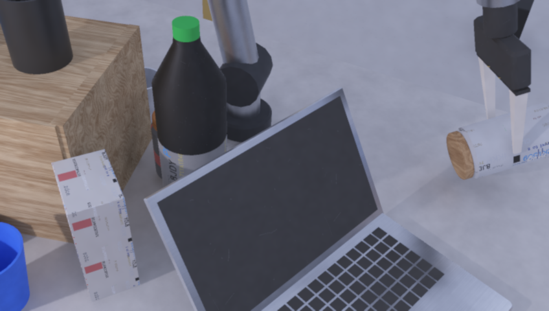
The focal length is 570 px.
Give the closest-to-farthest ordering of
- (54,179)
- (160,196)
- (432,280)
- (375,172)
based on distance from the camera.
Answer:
(160,196) → (54,179) → (432,280) → (375,172)

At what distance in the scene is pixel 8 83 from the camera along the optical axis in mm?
695

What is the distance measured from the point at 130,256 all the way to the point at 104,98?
207 mm

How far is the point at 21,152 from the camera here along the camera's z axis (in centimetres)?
67.7

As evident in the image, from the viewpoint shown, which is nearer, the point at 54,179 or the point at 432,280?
the point at 54,179

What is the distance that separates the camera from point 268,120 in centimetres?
95.5

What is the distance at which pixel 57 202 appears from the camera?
72.6cm

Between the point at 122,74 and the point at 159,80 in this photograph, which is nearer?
the point at 159,80

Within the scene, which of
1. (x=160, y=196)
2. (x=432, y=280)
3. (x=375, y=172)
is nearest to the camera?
(x=160, y=196)

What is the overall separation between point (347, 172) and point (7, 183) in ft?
1.46

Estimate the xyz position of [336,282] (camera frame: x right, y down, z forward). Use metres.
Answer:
(0.081, 0.164, 0.736)

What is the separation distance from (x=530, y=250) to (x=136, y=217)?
22.26 inches

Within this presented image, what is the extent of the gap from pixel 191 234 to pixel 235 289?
0.09 m

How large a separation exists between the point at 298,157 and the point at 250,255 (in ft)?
0.46

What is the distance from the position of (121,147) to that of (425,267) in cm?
45.8

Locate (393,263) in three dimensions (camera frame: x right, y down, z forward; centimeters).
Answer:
(16.1, 14.5, 76.5)

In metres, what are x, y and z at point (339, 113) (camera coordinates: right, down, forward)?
(0.089, -0.057, 0.777)

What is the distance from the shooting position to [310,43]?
8.683 feet

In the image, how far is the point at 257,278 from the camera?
27.35 inches

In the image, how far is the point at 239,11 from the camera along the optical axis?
82.8 centimetres

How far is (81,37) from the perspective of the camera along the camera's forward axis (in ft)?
2.58

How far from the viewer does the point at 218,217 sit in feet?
2.16

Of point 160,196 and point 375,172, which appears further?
point 375,172
